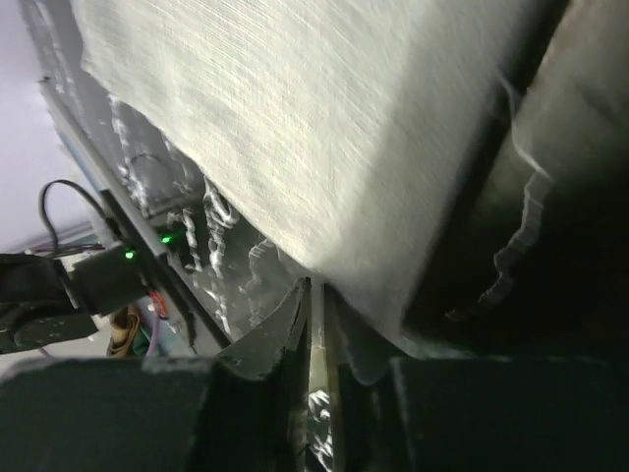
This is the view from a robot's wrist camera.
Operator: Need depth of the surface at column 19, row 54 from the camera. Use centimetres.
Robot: 47.4 cm
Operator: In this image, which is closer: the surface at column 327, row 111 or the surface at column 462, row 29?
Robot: the surface at column 462, row 29
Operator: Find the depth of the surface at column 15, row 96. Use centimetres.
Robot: 50.7 cm
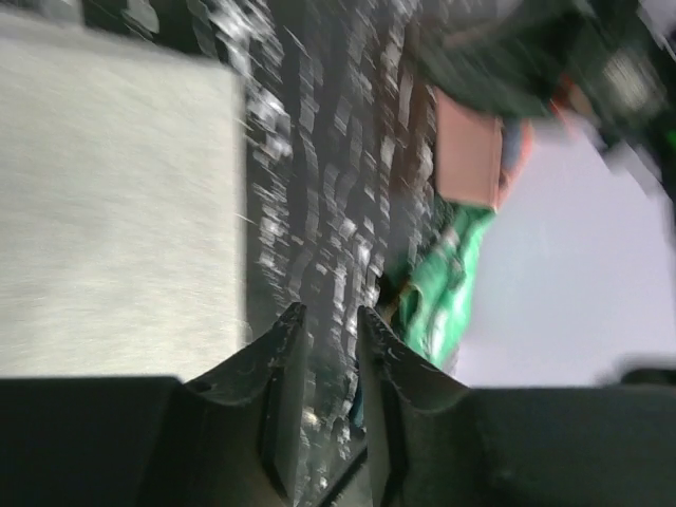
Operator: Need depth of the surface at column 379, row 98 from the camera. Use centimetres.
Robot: 39.9 cm
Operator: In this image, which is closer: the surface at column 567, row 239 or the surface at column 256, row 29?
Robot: the surface at column 256, row 29
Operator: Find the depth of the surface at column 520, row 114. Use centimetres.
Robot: 21.3 cm
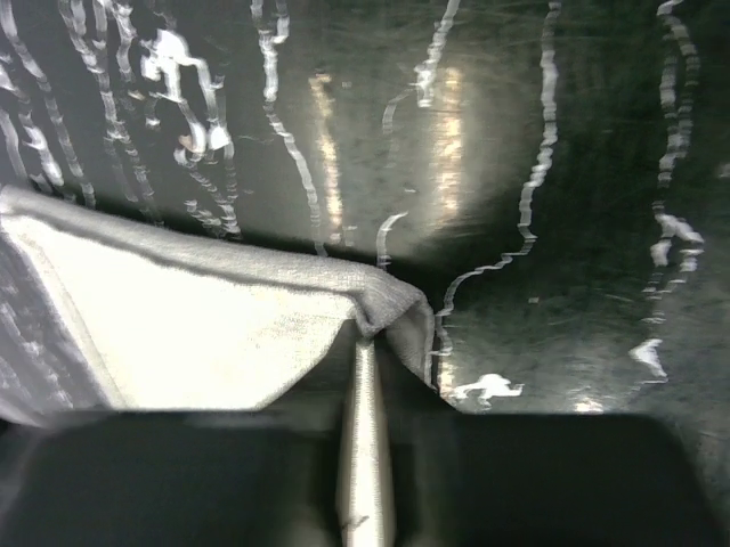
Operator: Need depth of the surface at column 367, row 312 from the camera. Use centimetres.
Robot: 14.7 cm
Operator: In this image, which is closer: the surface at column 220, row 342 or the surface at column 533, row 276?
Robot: the surface at column 533, row 276
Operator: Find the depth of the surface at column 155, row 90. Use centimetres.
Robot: 15.7 cm
